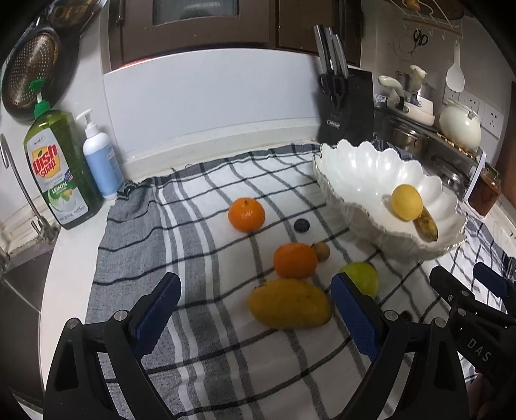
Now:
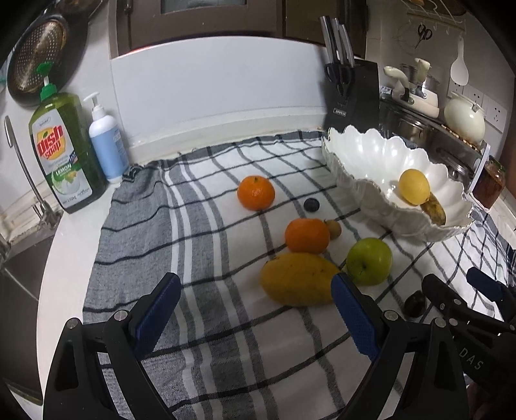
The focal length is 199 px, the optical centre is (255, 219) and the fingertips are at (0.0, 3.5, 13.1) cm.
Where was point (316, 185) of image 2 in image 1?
[307, 204]
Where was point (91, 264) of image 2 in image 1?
[90, 284]
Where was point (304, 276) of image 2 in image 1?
[290, 303]
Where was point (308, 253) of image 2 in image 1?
[295, 278]
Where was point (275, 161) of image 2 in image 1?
[267, 178]
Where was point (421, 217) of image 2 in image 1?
[410, 241]
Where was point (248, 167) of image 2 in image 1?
[240, 185]
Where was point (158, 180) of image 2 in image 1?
[152, 199]
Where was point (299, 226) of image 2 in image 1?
[287, 252]
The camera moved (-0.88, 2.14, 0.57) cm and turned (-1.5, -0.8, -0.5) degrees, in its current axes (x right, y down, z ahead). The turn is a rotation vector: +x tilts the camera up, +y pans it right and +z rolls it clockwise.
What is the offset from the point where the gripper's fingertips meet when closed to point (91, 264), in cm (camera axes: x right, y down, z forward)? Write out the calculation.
Same point in image 1: (90, 284)
Lens distortion: too large to triangulate
Estimated depth ≈ 19.2 cm
Right of the camera ≈ -21.8 cm
Down from the camera ≈ 6.0 cm
From the fingertips = (right, down, depth) - fingertips = (-21.8, 6.0, 19.2) - (0.0, 3.5, 13.1) = (-21.8, 2.5, 6.1) cm
Would closing now pinch that exact spot? no
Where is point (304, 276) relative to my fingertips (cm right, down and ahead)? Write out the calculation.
Same point in image 1: (290, 303)
Lens distortion: too large to triangulate
Estimated depth ≈ 15.2 cm
Right of the camera ≈ 3.9 cm
Down from the camera ≈ 4.6 cm
From the fingertips = (right, down, depth) - fingertips = (3.9, 4.6, 15.2) - (0.0, 3.5, 13.1) = (3.9, 1.1, 2.1) cm
Would closing now pinch that exact spot? no
